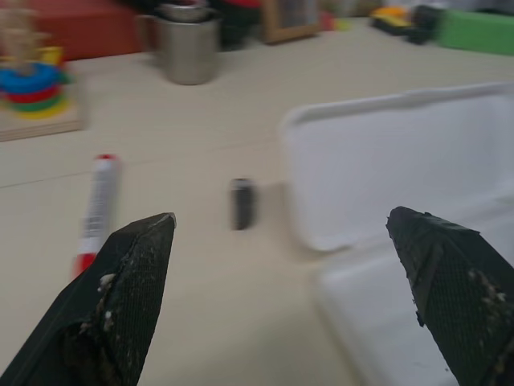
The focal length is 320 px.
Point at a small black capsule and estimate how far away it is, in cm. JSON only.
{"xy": [242, 202], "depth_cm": 21.9}
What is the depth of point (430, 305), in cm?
8.0
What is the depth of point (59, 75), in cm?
30.8
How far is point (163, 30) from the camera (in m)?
0.355
